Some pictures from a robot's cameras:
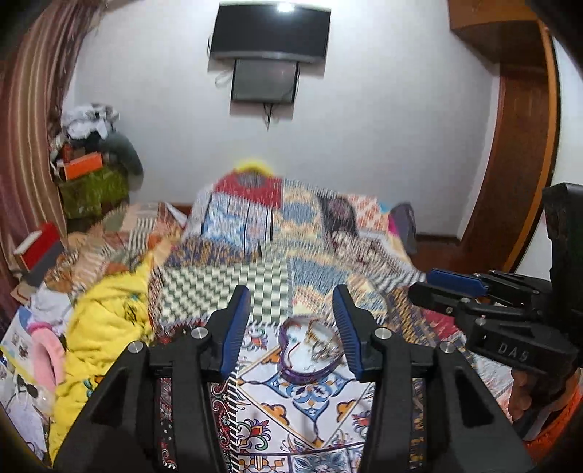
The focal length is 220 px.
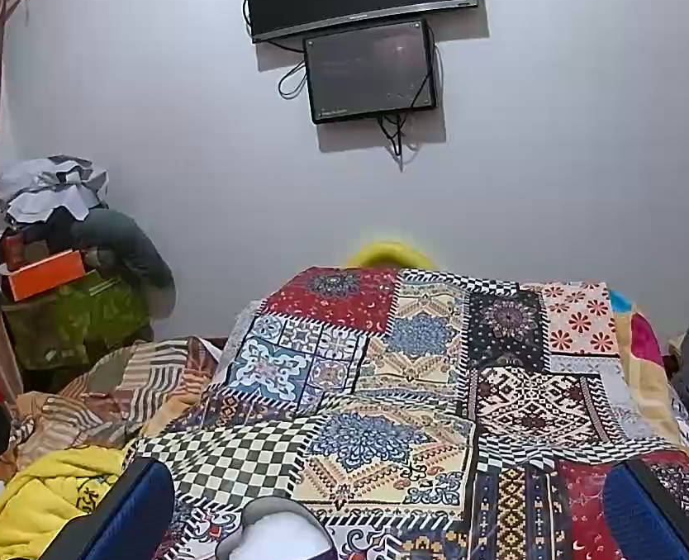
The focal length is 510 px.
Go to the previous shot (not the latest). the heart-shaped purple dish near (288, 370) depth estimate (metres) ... 0.246
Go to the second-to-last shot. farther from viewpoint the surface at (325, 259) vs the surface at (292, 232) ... surface at (292, 232)
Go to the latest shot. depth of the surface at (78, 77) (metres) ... 1.828
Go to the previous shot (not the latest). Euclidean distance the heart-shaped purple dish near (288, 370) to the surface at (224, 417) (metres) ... 0.107
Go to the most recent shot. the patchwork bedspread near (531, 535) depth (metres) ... 0.371
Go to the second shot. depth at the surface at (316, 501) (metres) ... 0.455
